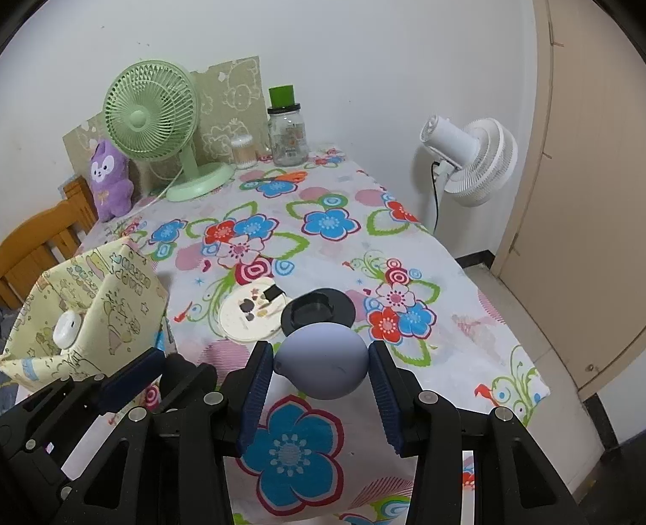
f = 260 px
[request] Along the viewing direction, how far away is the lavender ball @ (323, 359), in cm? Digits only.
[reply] 11.2
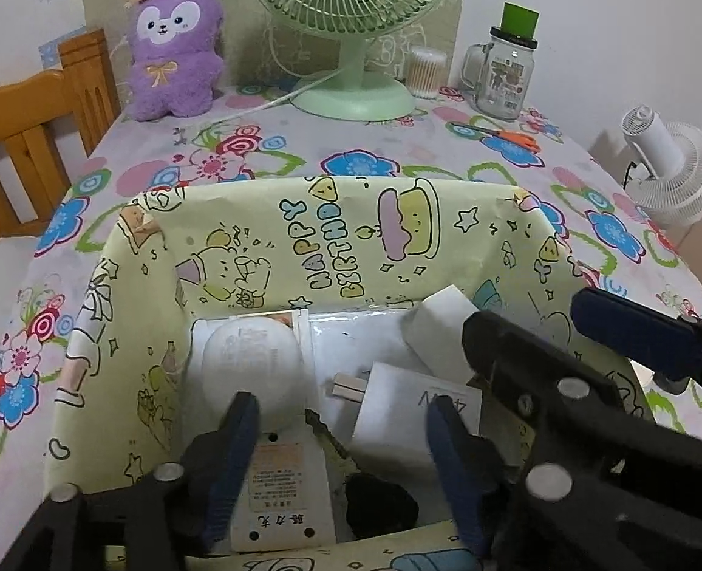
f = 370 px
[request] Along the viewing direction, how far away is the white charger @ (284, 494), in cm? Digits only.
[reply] 13.4
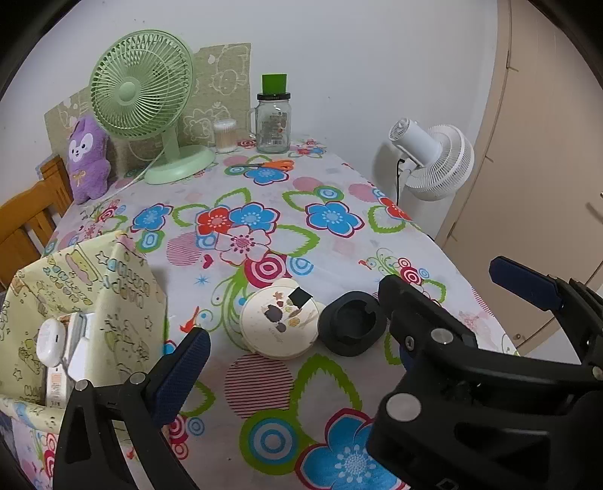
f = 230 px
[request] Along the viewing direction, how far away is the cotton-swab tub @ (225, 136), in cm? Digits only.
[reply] 45.9
